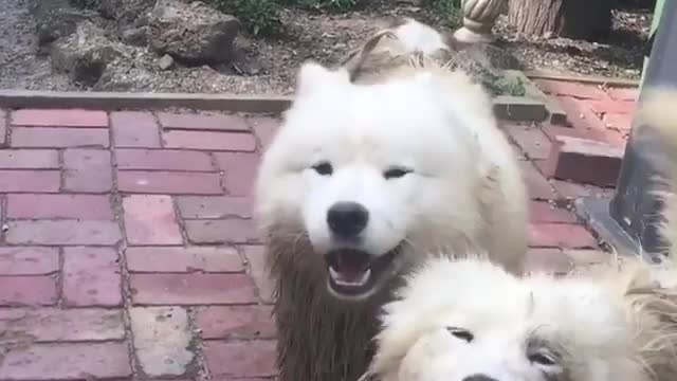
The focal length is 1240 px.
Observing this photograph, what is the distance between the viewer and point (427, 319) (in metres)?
2.05

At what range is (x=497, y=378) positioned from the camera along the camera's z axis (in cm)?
187

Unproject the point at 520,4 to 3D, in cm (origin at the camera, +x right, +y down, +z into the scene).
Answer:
(91, -93, 621)

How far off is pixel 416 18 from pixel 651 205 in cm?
261

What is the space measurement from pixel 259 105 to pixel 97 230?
1.24 metres

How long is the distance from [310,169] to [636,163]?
163 centimetres

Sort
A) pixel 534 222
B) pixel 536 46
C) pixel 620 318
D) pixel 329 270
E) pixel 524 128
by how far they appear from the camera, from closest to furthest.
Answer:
pixel 620 318 < pixel 329 270 < pixel 534 222 < pixel 524 128 < pixel 536 46

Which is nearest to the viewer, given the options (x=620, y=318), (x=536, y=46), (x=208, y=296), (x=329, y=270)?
(x=620, y=318)

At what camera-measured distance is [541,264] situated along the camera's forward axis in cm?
384

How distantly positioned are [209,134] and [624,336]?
2845mm

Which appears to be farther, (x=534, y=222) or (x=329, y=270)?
(x=534, y=222)

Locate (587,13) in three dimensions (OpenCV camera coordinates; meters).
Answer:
(1.24, -0.88, 6.20)

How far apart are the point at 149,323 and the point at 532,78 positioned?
270cm

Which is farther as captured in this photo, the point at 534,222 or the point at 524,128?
the point at 524,128

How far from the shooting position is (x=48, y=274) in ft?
11.6

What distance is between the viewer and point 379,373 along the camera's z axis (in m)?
2.15

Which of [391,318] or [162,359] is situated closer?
[391,318]

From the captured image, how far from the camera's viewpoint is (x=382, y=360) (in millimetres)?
2123

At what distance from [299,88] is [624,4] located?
443cm

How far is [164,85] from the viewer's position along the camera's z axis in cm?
506

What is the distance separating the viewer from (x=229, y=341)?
331cm

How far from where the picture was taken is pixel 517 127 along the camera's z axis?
4992mm

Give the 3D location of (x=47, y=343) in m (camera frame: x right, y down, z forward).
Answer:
(-0.75, 0.39, 3.21)
